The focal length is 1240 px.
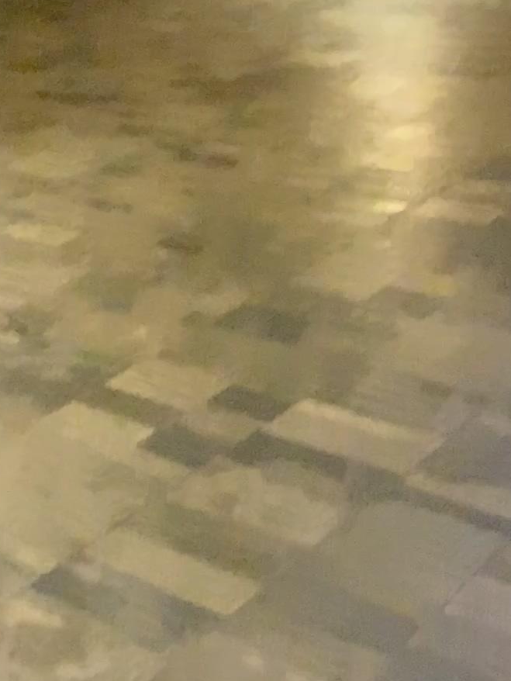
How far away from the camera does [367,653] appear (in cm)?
303

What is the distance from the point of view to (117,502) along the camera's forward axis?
12.6 feet

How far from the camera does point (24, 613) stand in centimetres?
337

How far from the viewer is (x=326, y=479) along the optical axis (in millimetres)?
3810

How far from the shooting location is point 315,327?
482 cm

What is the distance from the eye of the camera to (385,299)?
16.4 feet

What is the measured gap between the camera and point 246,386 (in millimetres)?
4452
